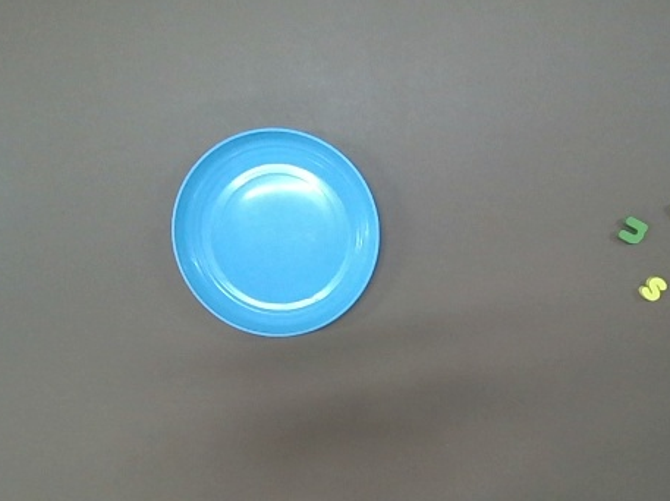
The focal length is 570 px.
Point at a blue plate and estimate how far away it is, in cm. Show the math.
Location: (274, 214)
Opposite edges: (275, 129), (275, 336)
Apparent span = 336 - 129 = 207 px
Actual span: about 19.8 cm
Distance = focal length * actual span / apparent span = 570 * 19.8 / 207 = 54.5 cm
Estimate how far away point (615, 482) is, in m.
0.628
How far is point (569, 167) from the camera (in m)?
0.557
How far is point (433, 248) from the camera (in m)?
0.571
